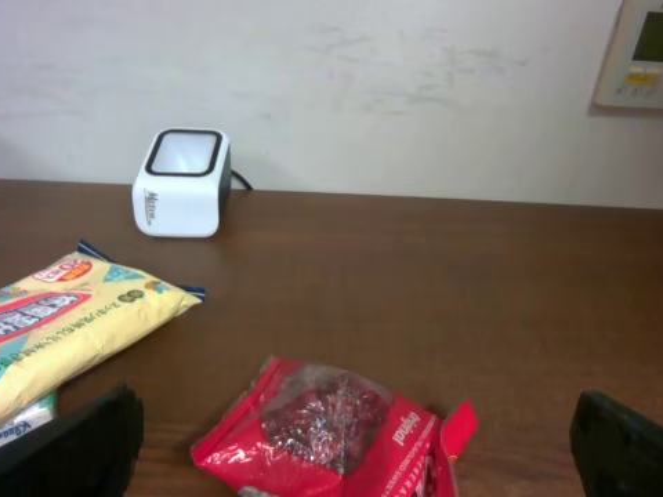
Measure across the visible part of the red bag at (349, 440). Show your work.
True span ≈ 12.9 cm
Opposite edges: (223, 420), (454, 458)
Apparent span = √((454 - 223)² + (458 - 420)²) = 234 px
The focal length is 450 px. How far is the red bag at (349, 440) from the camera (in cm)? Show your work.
Depth = focal length × true span / apparent span = 450 × 12.9 / 234 = 24.8 cm
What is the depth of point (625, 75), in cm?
53.7
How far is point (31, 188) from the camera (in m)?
0.586
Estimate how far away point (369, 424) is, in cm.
25.2
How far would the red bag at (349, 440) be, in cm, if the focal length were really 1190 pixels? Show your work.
Depth = focal length × true span / apparent span = 1190 × 12.9 / 234 = 65.6 cm
